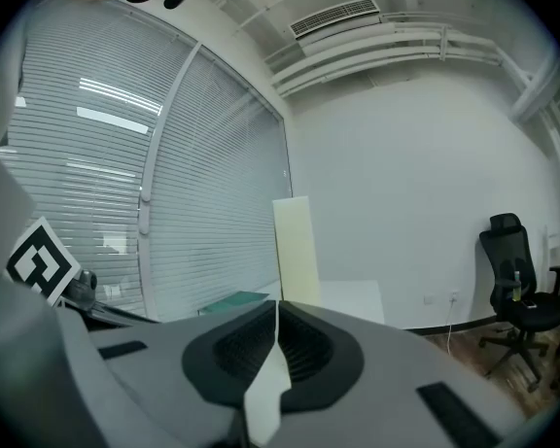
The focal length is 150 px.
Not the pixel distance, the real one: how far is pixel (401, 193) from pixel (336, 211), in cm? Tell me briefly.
The straight-line distance between pixel (401, 193) and pixel (336, 211) is 59.9 cm.
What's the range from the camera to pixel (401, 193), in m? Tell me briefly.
The distance from the camera to pixel (401, 193) is 1.053 m.
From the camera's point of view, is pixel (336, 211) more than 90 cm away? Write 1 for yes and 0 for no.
1
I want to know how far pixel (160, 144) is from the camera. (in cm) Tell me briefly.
Pixel (160, 144) is at a depth of 44.1 cm.
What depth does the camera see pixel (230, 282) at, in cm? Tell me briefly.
From the viewpoint of this photo, pixel (230, 282) is 64.8 cm away.
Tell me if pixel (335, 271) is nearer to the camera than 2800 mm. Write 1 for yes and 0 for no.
1
